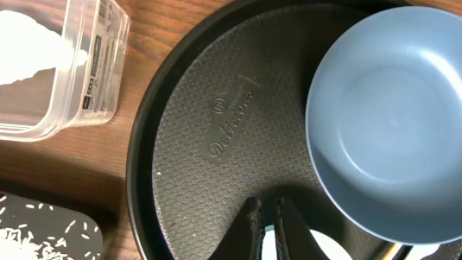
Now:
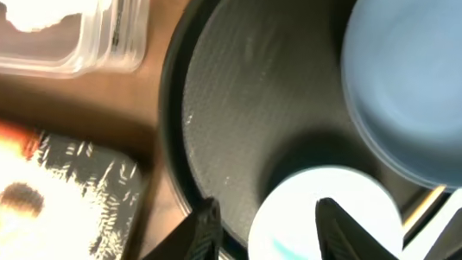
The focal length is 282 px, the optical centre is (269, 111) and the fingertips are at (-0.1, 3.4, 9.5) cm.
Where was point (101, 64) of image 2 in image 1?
[70, 125]
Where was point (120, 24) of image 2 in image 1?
[92, 89]
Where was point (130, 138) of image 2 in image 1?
[95, 194]
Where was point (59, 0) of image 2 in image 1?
[33, 58]
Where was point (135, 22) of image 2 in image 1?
[108, 84]
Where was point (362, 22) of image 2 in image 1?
[325, 82]
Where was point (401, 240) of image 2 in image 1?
out of view
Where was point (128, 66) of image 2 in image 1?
[99, 122]
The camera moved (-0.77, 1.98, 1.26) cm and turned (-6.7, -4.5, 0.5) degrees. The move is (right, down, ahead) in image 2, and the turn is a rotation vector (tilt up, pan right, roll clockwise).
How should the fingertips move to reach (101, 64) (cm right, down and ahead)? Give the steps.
In image 1: (70, 125)
Lens distortion: small
Corrected for the turn = (70, 125) rotated by (6.7, 4.5, -0.5) degrees = (101, 94)
Disparity in y = 94 - 64 = 30 px
Pixels from centre = 94 - 111 = -17 px
Depth = (focal length * move down - pixels from centre * move ahead) / disparity = (282 * 1.98 - (-17) * 1.26) / 30 = (558.36 - (-21.42)) / 30 = 579.78 / 30 = 19.3 cm
Right of the camera = (x - centre x) * depth / focal length = (101 - 269) * 19.3 / 282 = -11.5 cm
Down from the camera = (y - centre y) * depth / focal length = (64 - 111) * 19.3 / 282 = -3.2 cm
Offset = (right, down, depth) - fingertips = (-11.5, -3.2, 19.3) - (-0.1, 3.4, 9.5) = (-11.4, -6.6, 9.8) cm
Would the fingertips close on that exact spot? no
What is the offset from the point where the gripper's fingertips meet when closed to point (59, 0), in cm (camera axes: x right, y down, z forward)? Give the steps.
In image 1: (33, 58)
Lens distortion: small
Corrected for the turn = (33, 58) rotated by (6.7, 4.5, -0.5) degrees = (62, 29)
Disparity in y = 29 - 0 = 29 px
Pixels from centre = 29 - 111 = -82 px
Depth = (focal length * move down - pixels from centre * move ahead) / disparity = (282 * 1.98 - (-82) * 1.26) / 29 = (558.36 - (-103.32)) / 29 = 661.68 / 29 = 22.8 cm
Right of the camera: about -17.3 cm
Down from the camera: about -9.1 cm
Offset = (right, down, depth) - fingertips = (-17.3, -9.1, 22.8) - (-0.1, 3.4, 9.5) = (-17.2, -12.5, 13.3) cm
Would the fingertips close on that exact spot? no
